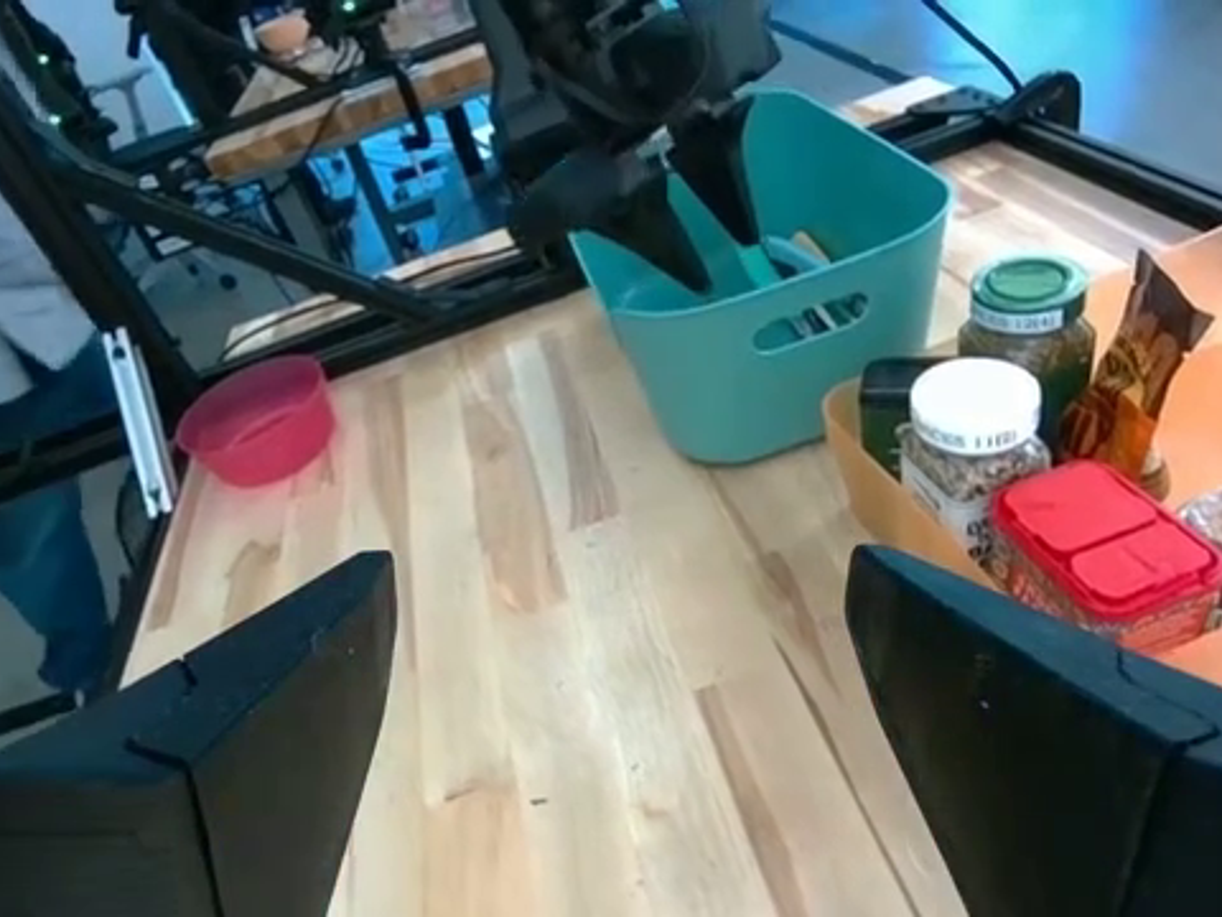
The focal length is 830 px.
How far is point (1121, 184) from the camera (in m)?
0.573
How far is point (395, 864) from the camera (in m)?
0.353
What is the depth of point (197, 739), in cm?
6.1
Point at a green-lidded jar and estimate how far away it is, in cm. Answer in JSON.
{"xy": [1027, 329], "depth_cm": 34.9}
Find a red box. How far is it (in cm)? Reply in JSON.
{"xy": [1106, 561], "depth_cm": 27.1}
